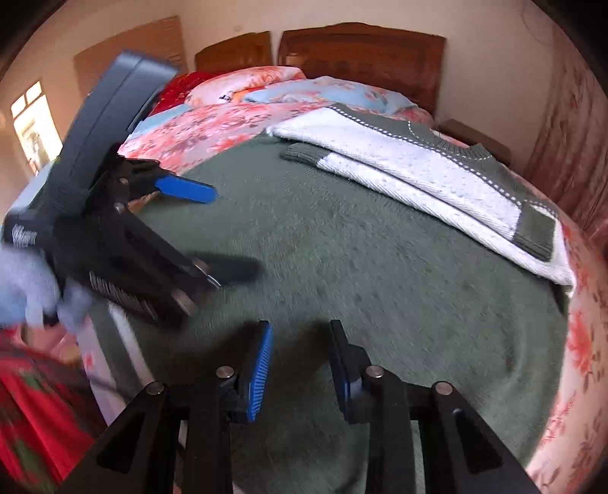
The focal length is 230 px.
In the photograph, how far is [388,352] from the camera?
0.111 metres

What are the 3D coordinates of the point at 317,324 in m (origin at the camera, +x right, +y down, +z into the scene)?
(0.010, 0.032, 0.125)

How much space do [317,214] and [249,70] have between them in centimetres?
150.0

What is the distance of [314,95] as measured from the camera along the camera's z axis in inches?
30.09

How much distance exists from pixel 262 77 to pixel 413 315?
4.775 feet

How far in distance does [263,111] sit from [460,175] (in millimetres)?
392

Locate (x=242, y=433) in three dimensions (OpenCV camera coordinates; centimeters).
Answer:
(-2.8, 8.5, 9.3)

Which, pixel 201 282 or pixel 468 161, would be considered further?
pixel 468 161

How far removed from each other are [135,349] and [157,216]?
134 mm

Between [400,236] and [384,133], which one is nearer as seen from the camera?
[400,236]

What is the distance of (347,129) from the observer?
256mm

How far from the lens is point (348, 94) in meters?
0.825

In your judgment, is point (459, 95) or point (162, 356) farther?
point (459, 95)

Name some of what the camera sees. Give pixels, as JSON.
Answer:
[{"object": "wooden headboard", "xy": [361, 49]}]

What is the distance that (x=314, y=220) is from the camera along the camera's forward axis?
0.174 m

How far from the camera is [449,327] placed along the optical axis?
0.114 meters

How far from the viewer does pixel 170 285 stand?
0.290ft

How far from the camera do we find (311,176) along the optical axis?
21.3cm
